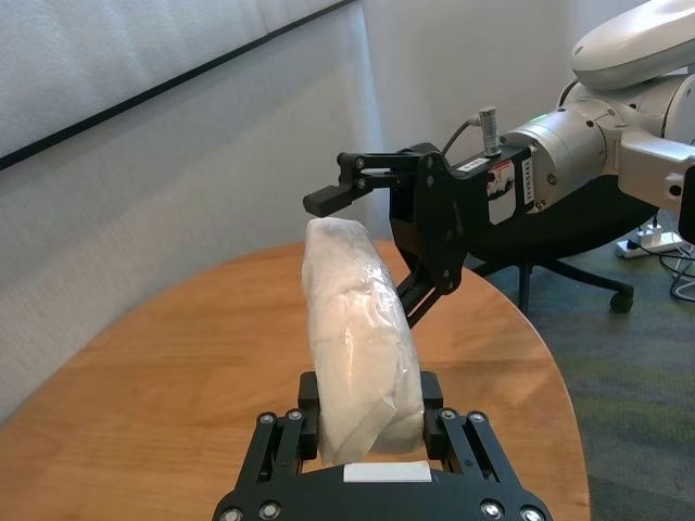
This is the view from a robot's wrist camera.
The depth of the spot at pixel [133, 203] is 624 mm.
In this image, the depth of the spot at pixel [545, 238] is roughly 977 mm.
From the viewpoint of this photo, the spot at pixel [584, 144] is 271 mm away.
